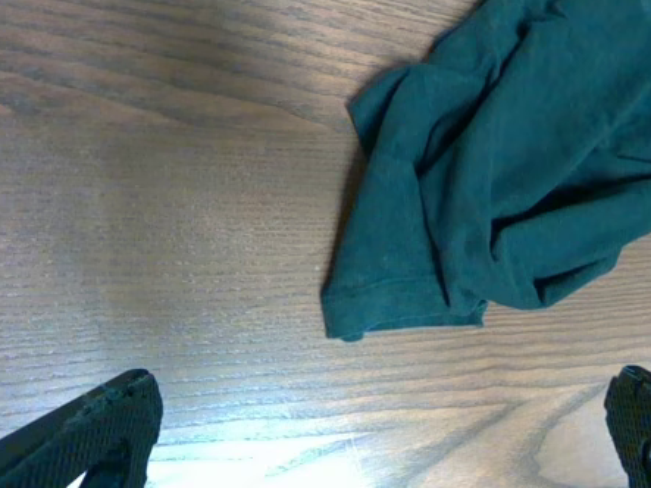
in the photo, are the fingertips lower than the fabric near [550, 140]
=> Yes.
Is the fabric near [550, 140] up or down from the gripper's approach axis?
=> Go down.
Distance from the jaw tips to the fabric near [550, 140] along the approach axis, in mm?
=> The fabric near [550, 140] is 276 millimetres ahead.
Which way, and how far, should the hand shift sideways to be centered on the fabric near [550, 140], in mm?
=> Looks like 122 millimetres to the right.
